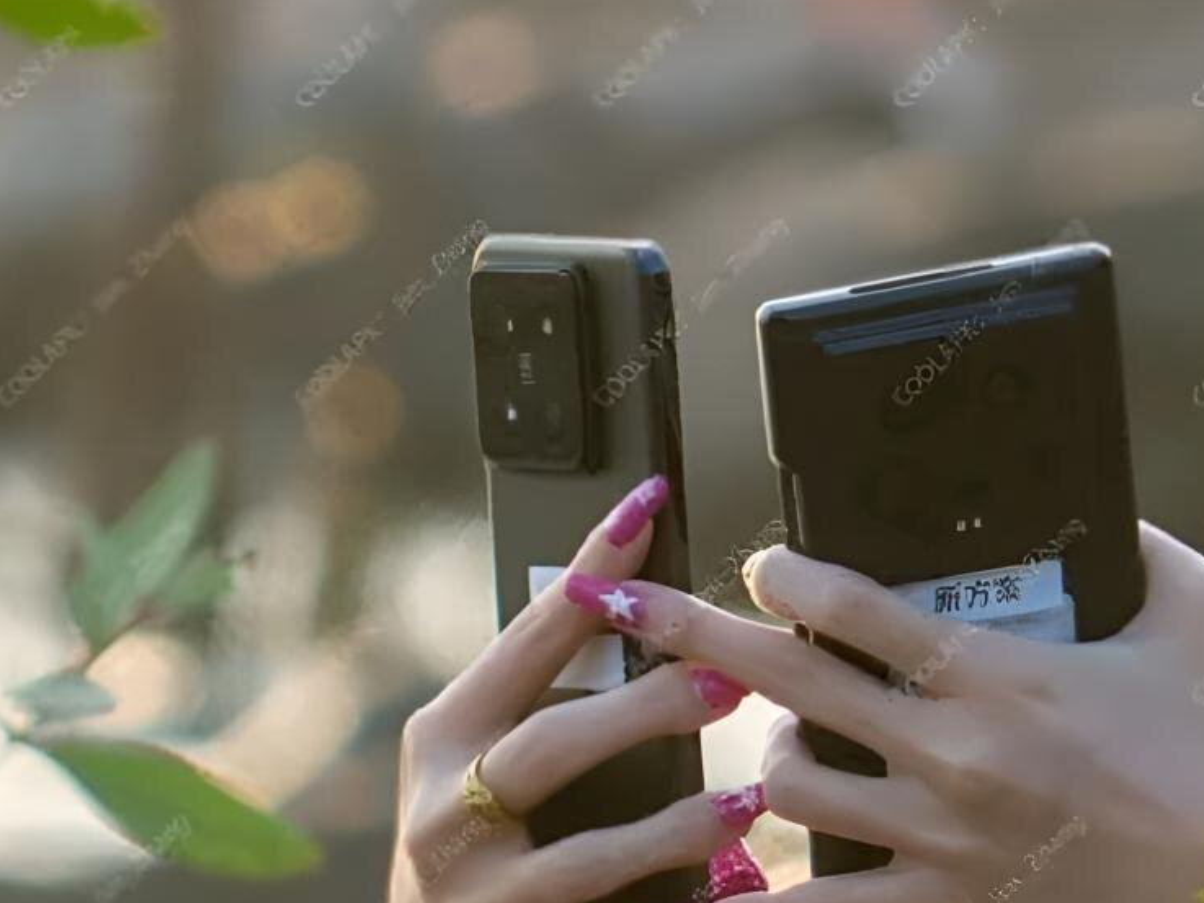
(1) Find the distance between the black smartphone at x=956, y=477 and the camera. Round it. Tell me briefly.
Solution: It's 83 centimeters away.
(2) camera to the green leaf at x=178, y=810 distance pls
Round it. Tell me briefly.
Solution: That's 82 centimeters.
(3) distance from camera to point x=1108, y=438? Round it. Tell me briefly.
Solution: 82 centimeters or so.
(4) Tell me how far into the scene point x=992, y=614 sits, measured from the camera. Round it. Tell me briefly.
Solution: Its depth is about 82 centimeters.
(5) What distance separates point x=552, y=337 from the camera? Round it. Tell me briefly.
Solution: Estimated at 86 centimeters.
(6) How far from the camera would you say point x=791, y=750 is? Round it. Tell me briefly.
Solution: 82 centimeters, roughly.
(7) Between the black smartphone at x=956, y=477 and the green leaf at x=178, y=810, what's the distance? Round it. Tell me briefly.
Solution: Just about 19 centimeters.
